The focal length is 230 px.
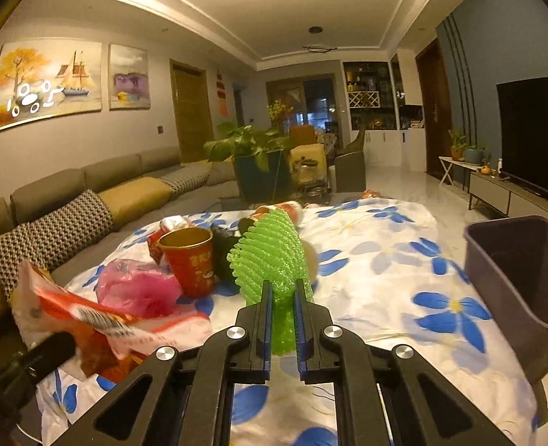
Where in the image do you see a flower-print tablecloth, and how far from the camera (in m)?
(377, 272), 0.250 m

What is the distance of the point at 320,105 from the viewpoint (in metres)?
4.424

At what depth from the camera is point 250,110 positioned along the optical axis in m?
4.844

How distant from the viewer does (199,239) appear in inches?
12.34

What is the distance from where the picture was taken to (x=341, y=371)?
2.30 inches

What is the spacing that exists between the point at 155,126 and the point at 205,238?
2.608 metres

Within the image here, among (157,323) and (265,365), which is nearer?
(265,365)

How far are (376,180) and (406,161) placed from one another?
52.91 inches

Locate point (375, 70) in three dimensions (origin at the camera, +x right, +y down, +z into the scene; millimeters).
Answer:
(2064, -3212, 3699)

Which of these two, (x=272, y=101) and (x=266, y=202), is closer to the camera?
(x=266, y=202)

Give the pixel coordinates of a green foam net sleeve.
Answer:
(273, 249)

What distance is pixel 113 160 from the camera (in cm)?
158.3

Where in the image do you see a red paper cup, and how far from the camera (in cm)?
(190, 261), 26.7 cm

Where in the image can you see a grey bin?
(526,279)

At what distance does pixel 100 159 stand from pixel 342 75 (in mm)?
4575

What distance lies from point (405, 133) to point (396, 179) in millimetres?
1408

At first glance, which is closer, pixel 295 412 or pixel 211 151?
pixel 295 412

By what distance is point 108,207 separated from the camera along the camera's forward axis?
127.6 cm

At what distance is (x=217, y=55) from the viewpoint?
3.070m

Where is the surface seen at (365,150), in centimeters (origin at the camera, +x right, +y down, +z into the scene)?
(189.0, -152.9, 439.8)

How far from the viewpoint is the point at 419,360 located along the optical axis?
5.3 centimetres
